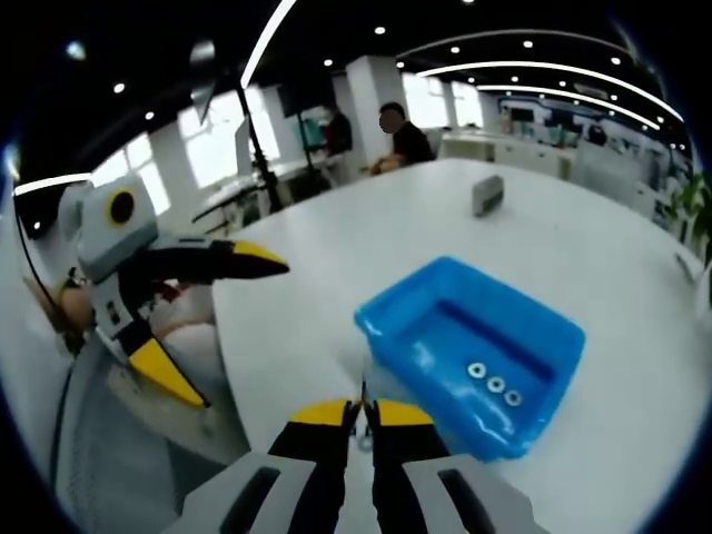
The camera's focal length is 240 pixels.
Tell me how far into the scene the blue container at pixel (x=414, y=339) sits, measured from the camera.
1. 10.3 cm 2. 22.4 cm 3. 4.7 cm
2
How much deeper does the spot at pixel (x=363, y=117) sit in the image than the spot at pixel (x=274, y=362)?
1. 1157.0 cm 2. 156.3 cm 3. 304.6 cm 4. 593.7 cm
3
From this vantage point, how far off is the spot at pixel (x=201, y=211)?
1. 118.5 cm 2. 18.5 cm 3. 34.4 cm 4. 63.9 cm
4
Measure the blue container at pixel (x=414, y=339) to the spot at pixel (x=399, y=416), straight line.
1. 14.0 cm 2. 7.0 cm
1
